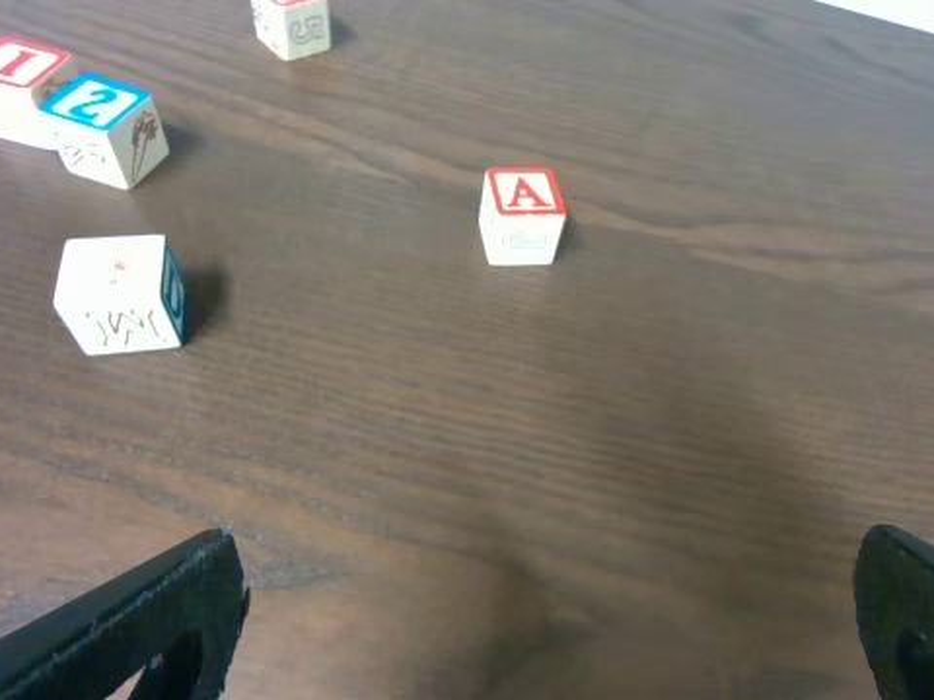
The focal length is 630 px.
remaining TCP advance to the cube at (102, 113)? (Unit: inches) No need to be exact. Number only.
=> 7
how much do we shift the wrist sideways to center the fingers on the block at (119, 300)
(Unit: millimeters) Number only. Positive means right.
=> -136
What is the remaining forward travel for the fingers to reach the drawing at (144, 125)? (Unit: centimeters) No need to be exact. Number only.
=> 20
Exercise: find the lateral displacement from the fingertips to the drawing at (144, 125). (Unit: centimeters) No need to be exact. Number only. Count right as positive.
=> -17
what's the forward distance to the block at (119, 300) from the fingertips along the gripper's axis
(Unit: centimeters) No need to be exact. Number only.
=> 12
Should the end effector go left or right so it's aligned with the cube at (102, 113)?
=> left
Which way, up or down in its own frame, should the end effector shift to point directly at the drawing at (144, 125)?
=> up
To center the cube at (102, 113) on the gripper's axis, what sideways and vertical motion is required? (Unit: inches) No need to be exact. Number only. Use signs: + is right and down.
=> [-7, -2]
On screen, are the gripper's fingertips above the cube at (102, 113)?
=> no
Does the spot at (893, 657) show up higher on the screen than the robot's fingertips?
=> no
